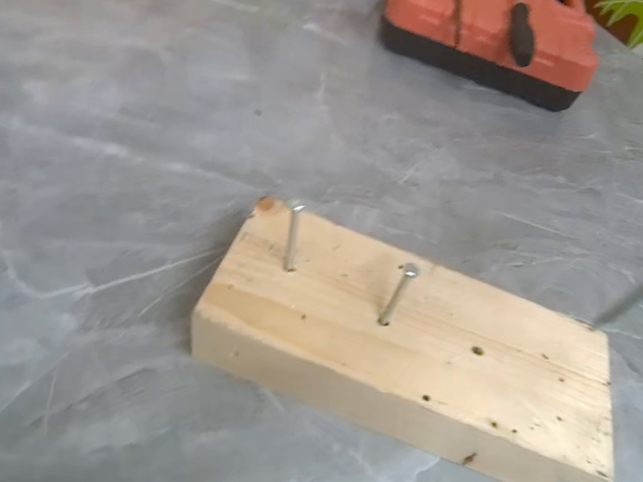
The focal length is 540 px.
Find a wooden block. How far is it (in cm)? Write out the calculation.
Pixel: (482, 379)
Opposite edges: (217, 272), (611, 429)
Span in pixels = √((611 − 217)² + (429 − 272)²) = 424 px
True span ≈ 20.0 cm
Distance from the camera = focal length × true span ÷ span in pixels = 540 × 20.0 ÷ 424 = 25.5 cm
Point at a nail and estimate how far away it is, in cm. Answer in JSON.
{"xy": [408, 277], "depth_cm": 23.4}
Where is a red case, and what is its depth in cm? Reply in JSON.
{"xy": [551, 82], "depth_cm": 47.5}
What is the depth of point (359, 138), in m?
0.406
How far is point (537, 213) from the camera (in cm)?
40.4
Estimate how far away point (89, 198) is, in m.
0.310
